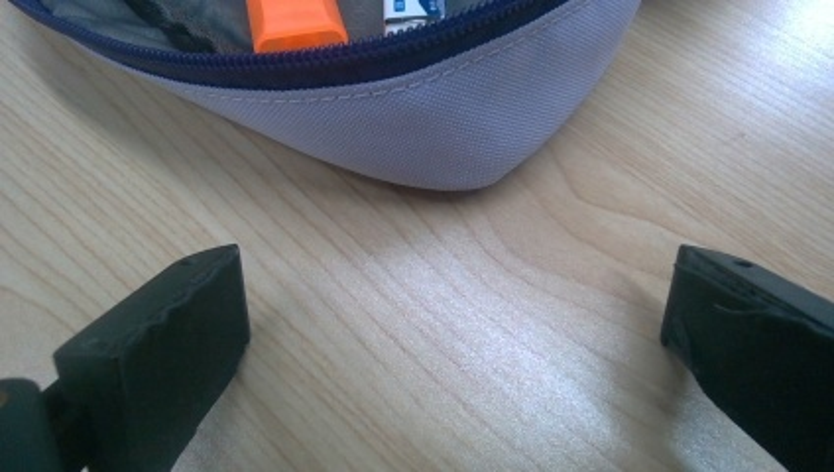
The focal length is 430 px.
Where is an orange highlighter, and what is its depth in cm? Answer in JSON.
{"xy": [290, 24], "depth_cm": 10.6}
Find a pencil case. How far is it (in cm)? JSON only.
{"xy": [423, 105], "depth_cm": 7.6}
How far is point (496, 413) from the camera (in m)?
0.089
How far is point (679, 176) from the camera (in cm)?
11.5
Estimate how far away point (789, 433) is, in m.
0.062
